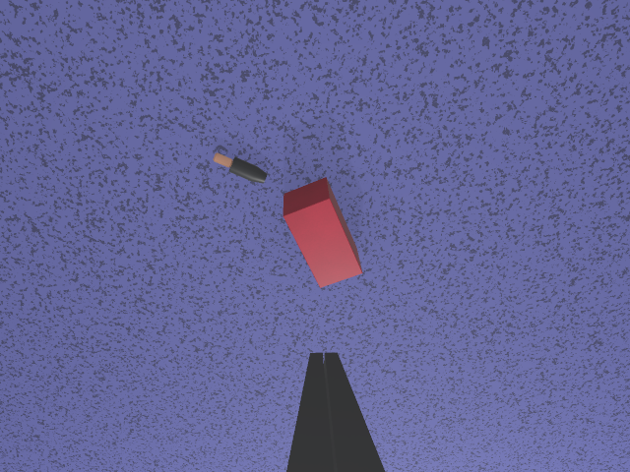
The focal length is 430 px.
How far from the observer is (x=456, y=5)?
219mm

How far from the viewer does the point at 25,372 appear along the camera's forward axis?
34.2 cm

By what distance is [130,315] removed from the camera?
0.315m

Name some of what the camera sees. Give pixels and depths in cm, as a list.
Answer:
- block (321, 232): 25.0 cm
- plug (241, 168): 24.9 cm

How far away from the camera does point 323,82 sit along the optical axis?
23.5 cm

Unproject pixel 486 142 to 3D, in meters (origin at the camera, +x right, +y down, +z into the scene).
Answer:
(0.100, -0.055, 0.257)

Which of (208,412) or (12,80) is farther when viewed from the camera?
(208,412)

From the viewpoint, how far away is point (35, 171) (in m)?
0.253

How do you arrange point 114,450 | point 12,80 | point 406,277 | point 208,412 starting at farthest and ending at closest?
point 114,450 → point 208,412 → point 406,277 → point 12,80

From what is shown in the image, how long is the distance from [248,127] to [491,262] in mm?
188

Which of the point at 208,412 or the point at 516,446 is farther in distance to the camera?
the point at 516,446

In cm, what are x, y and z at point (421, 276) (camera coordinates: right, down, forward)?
(7.5, 2.9, 30.7)

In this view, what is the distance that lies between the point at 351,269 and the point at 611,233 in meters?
0.178

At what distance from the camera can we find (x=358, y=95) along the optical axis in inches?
9.43

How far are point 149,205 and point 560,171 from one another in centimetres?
25.5

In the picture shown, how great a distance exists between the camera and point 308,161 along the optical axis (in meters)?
0.258

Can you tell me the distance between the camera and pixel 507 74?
0.780 ft

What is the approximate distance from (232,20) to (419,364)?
28.4 cm
